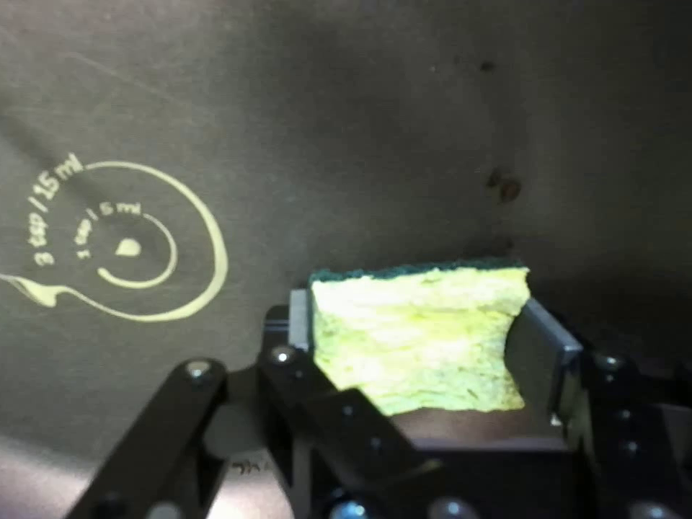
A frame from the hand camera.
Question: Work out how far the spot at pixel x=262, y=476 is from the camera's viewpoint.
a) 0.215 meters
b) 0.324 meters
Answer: a)

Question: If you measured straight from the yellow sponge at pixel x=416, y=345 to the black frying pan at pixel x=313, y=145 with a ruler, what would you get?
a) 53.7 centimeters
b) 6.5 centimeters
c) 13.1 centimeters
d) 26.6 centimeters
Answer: b)

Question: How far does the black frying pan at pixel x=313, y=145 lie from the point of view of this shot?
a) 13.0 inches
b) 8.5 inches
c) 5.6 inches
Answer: c)

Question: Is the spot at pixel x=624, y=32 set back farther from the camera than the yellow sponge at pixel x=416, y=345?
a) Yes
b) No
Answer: b)

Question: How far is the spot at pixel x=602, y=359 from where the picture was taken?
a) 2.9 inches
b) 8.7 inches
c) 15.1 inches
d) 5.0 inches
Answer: d)

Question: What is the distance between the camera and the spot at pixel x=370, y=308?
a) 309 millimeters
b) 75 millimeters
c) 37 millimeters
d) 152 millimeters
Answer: d)

